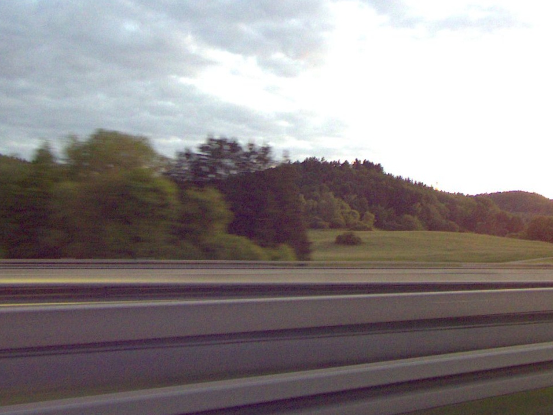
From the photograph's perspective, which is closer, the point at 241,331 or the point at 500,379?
the point at 241,331

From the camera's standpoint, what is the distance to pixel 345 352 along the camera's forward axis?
8.75 meters

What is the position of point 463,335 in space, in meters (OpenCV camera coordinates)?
(3.54, 2.36, 10.99)

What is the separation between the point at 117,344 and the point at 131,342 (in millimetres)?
132

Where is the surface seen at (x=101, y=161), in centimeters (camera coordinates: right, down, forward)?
(-2217, -559, 7129)

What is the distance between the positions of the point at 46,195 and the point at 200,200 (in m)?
19.7

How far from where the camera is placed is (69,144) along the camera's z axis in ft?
246

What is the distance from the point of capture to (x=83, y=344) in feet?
9.01

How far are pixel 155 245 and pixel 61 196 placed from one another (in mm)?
14944

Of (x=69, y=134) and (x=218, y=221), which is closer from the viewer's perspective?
(x=218, y=221)

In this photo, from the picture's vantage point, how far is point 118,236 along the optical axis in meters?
53.7

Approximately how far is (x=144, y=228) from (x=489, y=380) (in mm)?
53189

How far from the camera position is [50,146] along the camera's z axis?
3036 inches

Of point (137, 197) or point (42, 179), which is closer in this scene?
point (137, 197)

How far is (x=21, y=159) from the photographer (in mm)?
70515

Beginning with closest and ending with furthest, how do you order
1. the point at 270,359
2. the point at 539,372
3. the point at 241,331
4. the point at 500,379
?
the point at 241,331, the point at 500,379, the point at 539,372, the point at 270,359

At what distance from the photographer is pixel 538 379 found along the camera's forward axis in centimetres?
443

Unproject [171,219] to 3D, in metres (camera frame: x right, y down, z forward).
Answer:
(-10.79, 1.24, 57.50)

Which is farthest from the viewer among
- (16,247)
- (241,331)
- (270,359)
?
(16,247)

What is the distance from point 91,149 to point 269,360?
71.8 meters

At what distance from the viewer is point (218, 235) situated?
60.6 meters

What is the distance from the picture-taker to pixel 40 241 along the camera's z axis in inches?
2431

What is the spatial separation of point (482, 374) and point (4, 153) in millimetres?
75615
